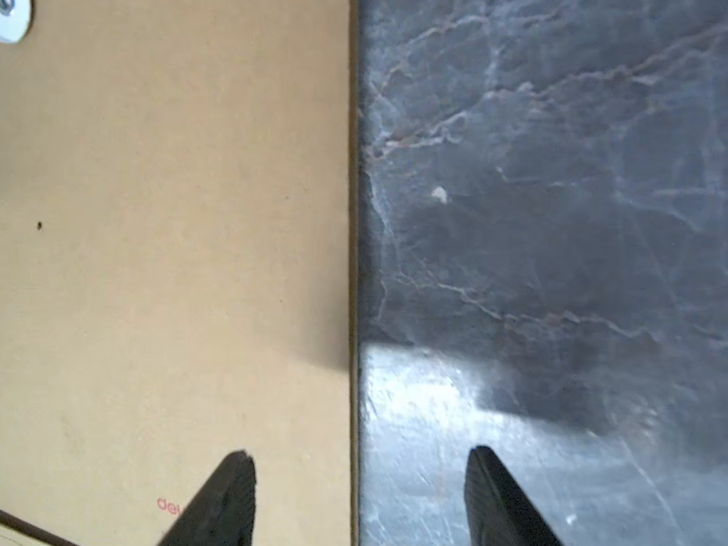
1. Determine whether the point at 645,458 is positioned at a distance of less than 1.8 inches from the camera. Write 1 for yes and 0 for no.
0
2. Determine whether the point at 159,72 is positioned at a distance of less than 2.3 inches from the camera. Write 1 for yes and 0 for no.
0
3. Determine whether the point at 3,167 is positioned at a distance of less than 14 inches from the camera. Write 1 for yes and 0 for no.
1
